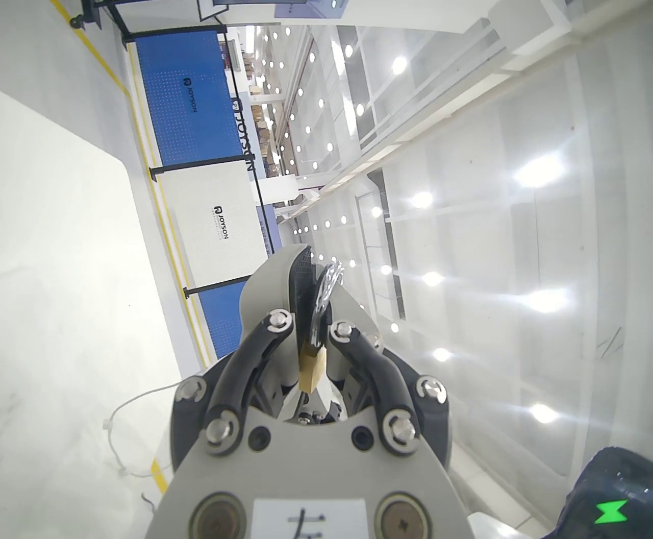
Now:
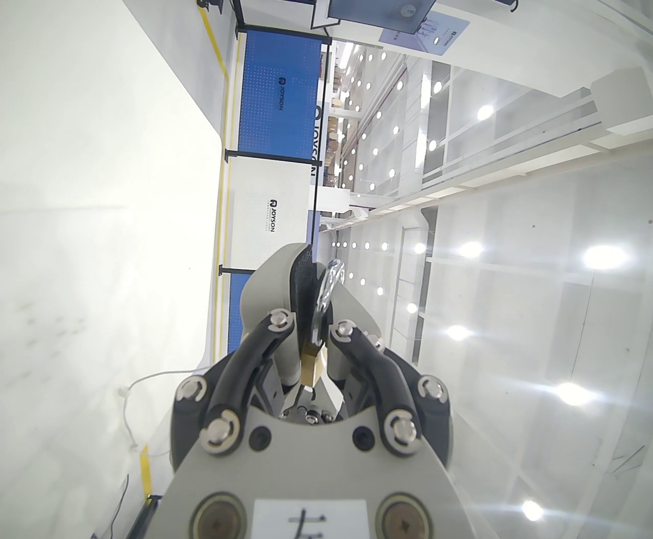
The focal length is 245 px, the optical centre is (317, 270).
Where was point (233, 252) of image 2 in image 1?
[194, 270]
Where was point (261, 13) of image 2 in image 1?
[145, 17]
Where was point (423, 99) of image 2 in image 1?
[338, 66]
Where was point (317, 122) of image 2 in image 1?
[238, 115]
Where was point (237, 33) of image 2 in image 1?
[126, 45]
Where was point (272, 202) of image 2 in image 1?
[217, 209]
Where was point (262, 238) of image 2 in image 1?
[219, 247]
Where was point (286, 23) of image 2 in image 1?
[174, 21]
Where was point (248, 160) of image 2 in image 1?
[177, 173]
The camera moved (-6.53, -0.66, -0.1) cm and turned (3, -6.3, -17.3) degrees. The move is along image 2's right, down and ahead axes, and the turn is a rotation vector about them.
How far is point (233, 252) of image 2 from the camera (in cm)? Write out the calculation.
Same point in image 1: (194, 270)
Lens distortion: small
Without the rotation = (194, 270) rotated by (-3, 6.3, 17.3) degrees = (229, 251)
Disparity in x = 229 - 233 = -4 px, too small to triangulate
Depth by eye ≈ 323.1 cm
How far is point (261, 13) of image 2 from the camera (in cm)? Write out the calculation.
Same point in image 1: (145, 17)
Lens distortion: too large to triangulate
Depth by eye ≈ 253.6 cm
